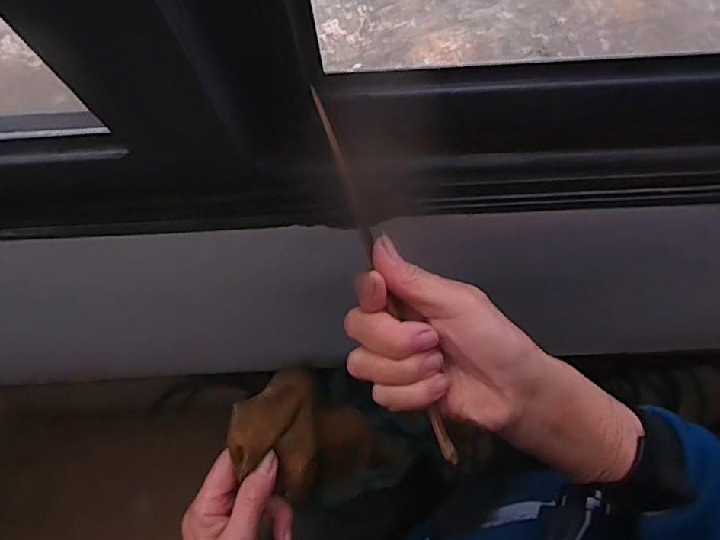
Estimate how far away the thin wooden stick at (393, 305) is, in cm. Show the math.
Opposite edges: (312, 85), (455, 465)
Physical size ≈ 22.3 cm
Size in pixels = √((455 − 312)² + (465 − 85)²) = 406 px
Focal length ≈ 570 px
Depth = focal length × physical size ÷ size in pixels = 570 × 22.3 ÷ 406 = 31.3 cm
